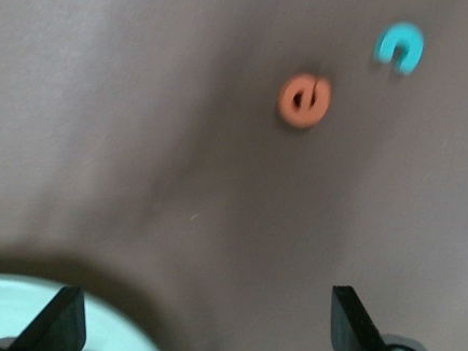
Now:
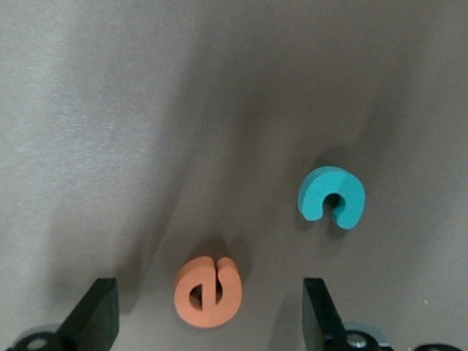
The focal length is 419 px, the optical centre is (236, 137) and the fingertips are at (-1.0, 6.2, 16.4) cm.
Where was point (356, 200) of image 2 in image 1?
[416, 51]
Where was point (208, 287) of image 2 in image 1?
[307, 94]
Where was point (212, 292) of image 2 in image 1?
[309, 99]
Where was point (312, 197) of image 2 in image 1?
[387, 44]
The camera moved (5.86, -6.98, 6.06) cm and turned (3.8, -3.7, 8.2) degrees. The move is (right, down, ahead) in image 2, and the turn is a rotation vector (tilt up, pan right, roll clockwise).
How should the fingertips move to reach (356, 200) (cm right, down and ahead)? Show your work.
In image 1: (416, 51)
Lens distortion: small
With the camera's turn undone = (416, 51) rotated by (-3.8, 3.7, -8.2) degrees = (434, 50)
Parallax in y = 50 - 200 = -150 px
Pixels from centre = 50 - 137 = -87 px
Depth = (focal length × move down - pixels from centre × move ahead) / parallax = (419 × (-6.98) - (-87) × 6.06) / (-150) = (-2924.62 - (-527.22)) / (-150) = -2397.4 / (-150) = 16.0 cm
Right of the camera = (x - centre x) × depth / focal length = (356 - 236) × 16.0 / 419 = 4.6 cm
Down from the camera = (y - centre y) × depth / focal length = (200 - 137) × 16.0 / 419 = 2.4 cm
From the fingertips = (right, down, depth) - fingertips = (4.6, 2.4, 16.0) - (-1.0, 6.2, 16.4) = (5.6, -3.8, -0.4) cm
Would closing now pinch that exact spot? no
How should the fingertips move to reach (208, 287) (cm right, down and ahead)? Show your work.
In image 1: (307, 94)
Lens distortion: small
With the camera's turn undone = (307, 94) rotated by (-3.8, 3.7, -8.2) degrees = (330, 110)
Parallax in y = 110 - 287 = -177 px
Pixels from centre = 110 - 137 = -27 px
Depth = (focal length × move down - pixels from centre × move ahead) / parallax = (419 × (-6.98) - (-27) × 6.06) / (-177) = (-2924.62 - (-163.62)) / (-177) = -2761 / (-177) = 15.6 cm
Right of the camera = (x - centre x) × depth / focal length = (208 - 236) × 15.6 / 419 = -1.0 cm
Down from the camera = (y - centre y) × depth / focal length = (287 - 137) × 15.6 / 419 = 5.6 cm
From the fingertips = (right, down, depth) - fingertips = (-1.0, 5.6, 15.6) - (-1.0, 6.2, 16.4) = (0.0, -0.6, -0.8) cm
Would closing now pinch that exact spot? yes
